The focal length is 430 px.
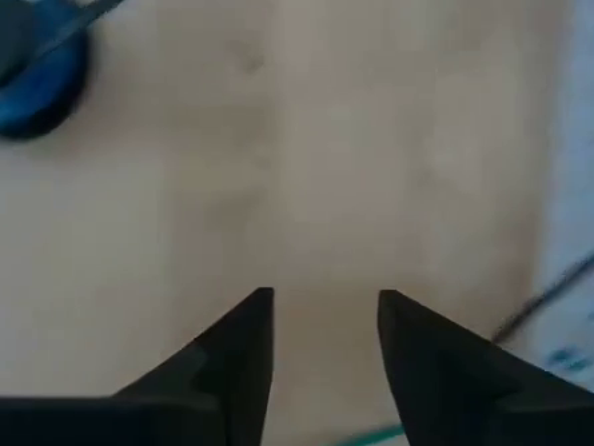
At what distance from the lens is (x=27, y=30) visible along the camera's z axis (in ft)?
0.433

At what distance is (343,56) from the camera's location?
15.3cm

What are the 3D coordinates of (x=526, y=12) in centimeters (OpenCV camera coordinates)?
(7.7, -7.1, 14.7)

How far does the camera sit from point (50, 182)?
6.39 inches

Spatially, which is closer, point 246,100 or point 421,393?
point 421,393

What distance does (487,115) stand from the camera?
0.145 metres

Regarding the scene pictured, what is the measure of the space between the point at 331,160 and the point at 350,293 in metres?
0.046

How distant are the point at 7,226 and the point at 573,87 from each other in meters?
0.208

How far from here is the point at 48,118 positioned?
0.161 meters

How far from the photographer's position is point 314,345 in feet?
0.477

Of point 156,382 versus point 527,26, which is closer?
point 156,382

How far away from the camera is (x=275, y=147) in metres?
0.153

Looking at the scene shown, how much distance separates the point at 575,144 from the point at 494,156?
1.01 inches

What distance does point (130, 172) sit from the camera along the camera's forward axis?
15.9 centimetres

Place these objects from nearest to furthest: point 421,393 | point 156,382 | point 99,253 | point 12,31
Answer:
point 156,382
point 421,393
point 12,31
point 99,253

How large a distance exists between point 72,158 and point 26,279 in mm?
49

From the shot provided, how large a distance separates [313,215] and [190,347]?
0.084 meters

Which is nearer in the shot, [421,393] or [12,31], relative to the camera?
[421,393]

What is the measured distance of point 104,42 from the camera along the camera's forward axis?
16.4 cm

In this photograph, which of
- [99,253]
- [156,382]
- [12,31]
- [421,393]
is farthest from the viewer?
[99,253]

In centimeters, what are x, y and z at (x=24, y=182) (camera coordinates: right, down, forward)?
(-10.4, -1.6, 16.3)

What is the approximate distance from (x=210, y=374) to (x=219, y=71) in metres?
0.123

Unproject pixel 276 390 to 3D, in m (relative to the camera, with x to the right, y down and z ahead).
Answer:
(-0.007, 0.057, 0.145)
